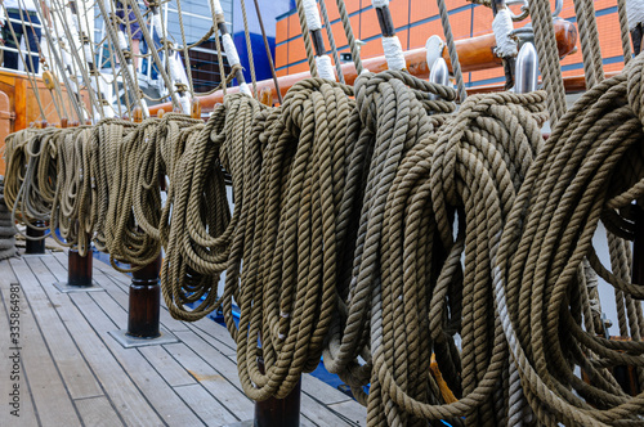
From this vantage point, how far off is the wooden post at (143, 300)?
Options: 5.58 m | 3.42 m
Answer:
3.42 m
From this vantage point, how far off is the white whipping on rope at (233, 59)?
Options: 3.08 m | 1.56 m
Answer:
3.08 m
From this vantage point, how far off is the weathered wood plank at (56, 331)?
Options: 0.47 m | 3.49 m | 1.79 m | 0.91 m
Answer:
3.49 m
Looking at the picture, what's the actual width of the wooden post at (143, 300)?
Options: 0.61 m | 0.12 m | 0.35 m | 0.21 m
Answer:
0.12 m
How broad is the white whipping on rope at (233, 59)?
Options: 0.04 m | 0.07 m | 0.11 m
Answer:
0.04 m
